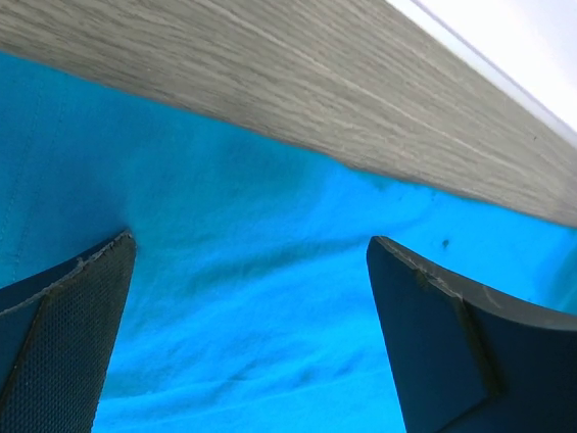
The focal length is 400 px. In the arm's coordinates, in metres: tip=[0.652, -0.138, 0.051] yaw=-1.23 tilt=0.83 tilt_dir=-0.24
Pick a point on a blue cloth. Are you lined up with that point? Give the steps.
Blue cloth: at (249, 331)
Spot straight below the gripper: (225, 222)
Gap right in the image ≈ 0.013 m
Gap up in the image ≈ -0.057 m
Image right, in the arm's axes = (cos(yaw), sin(yaw)) = (cos(-1.23), sin(-1.23)) = (0.334, -0.942)
Image up, in the arm's axes = (-sin(yaw), cos(yaw)) = (0.942, 0.334)
Move = gap right × image right + gap up × image up = 0.013 × (0.334, -0.942) + (-0.057) × (0.942, 0.334) = (-0.049, -0.031) m
New position = tip + move = (0.652, -0.138) + (-0.049, -0.031) = (0.603, -0.169) m
Distance to move = √((-0.049)² + (-0.031)²) = 0.058 m
Lined up (within 0.02 m)? 0.058 ≥ 0.02, so no
